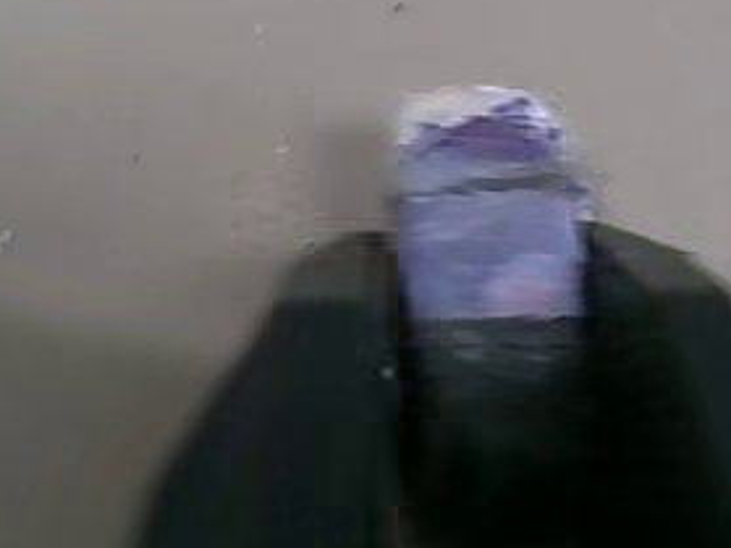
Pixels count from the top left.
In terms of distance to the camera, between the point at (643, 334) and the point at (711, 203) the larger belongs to the point at (711, 203).
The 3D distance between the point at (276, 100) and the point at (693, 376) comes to 7 cm.
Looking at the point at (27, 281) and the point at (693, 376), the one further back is the point at (27, 281).
